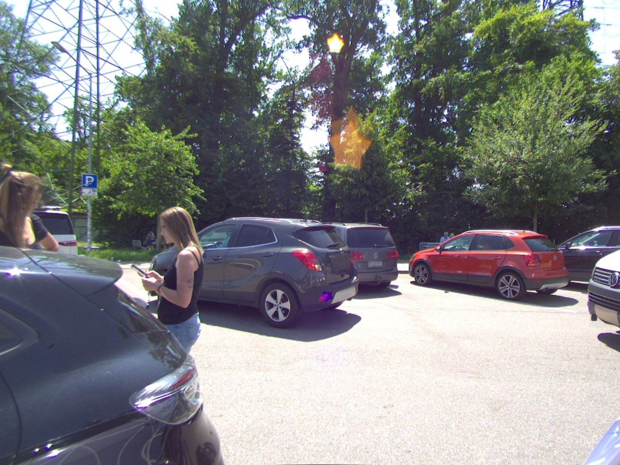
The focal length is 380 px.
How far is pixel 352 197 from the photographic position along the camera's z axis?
1877 centimetres

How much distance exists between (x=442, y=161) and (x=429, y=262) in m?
16.6

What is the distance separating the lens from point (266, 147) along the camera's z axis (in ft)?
91.2

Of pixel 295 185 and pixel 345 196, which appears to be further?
pixel 295 185

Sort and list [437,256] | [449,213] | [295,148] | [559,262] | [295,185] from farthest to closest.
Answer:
[295,185] > [295,148] > [449,213] > [437,256] > [559,262]

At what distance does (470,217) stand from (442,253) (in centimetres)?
1491

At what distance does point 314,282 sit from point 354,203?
1336 cm

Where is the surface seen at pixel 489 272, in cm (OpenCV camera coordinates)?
(407, 86, 859)

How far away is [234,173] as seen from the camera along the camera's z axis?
2725cm

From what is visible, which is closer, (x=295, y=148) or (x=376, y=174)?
(x=376, y=174)

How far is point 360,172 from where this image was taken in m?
17.6

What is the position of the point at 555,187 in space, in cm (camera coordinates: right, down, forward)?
(1027, -181, 1572)

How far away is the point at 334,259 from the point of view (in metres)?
6.10

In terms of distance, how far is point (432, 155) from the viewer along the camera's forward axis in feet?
84.0

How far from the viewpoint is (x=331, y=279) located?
19.4ft

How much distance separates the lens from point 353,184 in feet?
60.0

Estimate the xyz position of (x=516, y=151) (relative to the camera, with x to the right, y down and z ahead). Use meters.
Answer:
(8.93, -3.36, 16.32)

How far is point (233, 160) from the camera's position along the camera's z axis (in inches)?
1101

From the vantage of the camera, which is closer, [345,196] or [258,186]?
[345,196]

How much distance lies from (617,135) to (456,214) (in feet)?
32.9

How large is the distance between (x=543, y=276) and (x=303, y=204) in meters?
20.6

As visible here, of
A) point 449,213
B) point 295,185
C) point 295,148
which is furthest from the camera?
point 295,185

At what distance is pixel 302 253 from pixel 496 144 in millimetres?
15916
